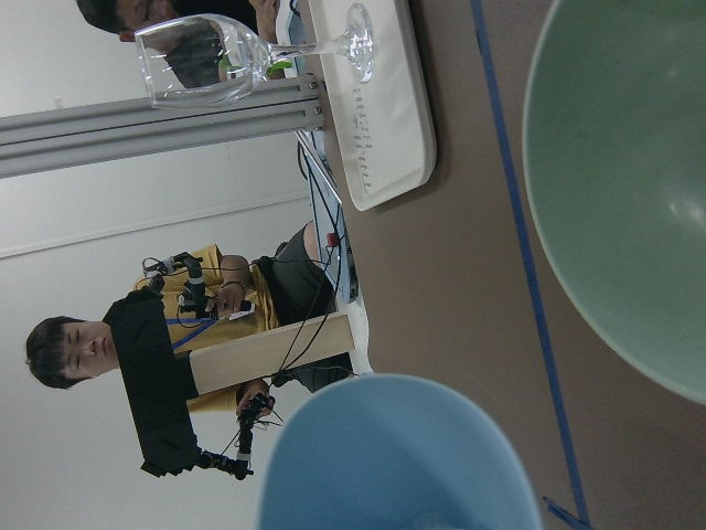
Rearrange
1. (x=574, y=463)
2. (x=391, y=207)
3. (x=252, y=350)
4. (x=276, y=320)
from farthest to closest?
(x=276, y=320), (x=252, y=350), (x=391, y=207), (x=574, y=463)

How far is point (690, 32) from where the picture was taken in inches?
6.25

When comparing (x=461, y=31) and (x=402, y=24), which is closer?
(x=461, y=31)

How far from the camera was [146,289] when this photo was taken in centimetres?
121.1

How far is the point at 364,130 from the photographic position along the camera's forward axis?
526 mm

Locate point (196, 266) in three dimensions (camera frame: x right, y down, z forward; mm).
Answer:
(-386, -3, 1264)

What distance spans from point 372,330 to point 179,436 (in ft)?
2.413

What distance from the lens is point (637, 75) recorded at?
0.567 feet

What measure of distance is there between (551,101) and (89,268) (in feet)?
8.128

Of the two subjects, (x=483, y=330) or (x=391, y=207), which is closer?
(x=483, y=330)

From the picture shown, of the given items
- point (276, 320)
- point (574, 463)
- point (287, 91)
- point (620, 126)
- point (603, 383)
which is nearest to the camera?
point (620, 126)

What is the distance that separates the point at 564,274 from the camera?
7.38 inches

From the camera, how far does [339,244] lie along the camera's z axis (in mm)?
1046

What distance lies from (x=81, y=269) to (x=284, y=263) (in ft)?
4.151

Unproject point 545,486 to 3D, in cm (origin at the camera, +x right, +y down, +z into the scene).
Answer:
(13.0, 14.8, 34.7)

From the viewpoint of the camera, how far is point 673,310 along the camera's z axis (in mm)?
167

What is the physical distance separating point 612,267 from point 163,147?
55.9 cm

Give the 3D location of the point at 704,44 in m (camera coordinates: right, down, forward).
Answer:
(0.110, -0.070, 0.160)

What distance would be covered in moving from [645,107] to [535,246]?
4.96 inches

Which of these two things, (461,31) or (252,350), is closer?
(461,31)

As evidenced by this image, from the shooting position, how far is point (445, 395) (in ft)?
0.585

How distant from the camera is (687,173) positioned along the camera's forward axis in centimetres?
17.6

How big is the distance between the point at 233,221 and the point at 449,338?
2.162m
